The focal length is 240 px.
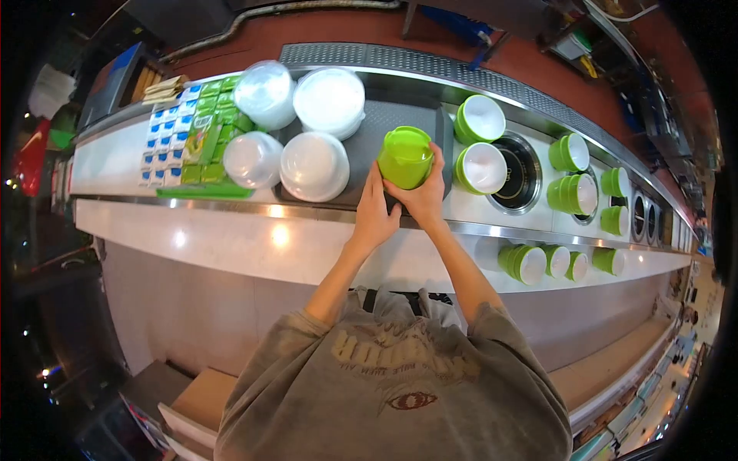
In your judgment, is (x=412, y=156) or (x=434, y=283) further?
(x=434, y=283)

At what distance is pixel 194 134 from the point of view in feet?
1.16

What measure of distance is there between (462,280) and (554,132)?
0.60 metres

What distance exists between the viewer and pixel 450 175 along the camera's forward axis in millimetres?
515

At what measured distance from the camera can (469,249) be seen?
27.64 inches

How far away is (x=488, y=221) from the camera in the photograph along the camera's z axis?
577 mm

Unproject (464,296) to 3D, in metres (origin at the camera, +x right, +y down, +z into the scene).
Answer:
(0.171, 0.127, 0.394)

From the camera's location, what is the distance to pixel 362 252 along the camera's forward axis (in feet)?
1.31

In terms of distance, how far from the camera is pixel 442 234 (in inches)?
16.79

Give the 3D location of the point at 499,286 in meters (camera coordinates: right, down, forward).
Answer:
(0.469, 0.217, 0.748)

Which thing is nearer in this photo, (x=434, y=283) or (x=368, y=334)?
(x=368, y=334)

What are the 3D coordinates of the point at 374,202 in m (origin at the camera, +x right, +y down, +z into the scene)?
(0.007, -0.043, 0.419)

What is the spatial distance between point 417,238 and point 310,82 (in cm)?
51.0

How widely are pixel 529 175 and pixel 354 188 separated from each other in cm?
53.4

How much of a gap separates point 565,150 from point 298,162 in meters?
0.69

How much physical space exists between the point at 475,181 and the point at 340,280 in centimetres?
36.5

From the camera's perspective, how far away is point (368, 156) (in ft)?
1.75

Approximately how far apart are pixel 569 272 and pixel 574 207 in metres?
0.32

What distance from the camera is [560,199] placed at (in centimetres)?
50.9

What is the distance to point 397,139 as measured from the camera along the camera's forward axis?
1.323ft
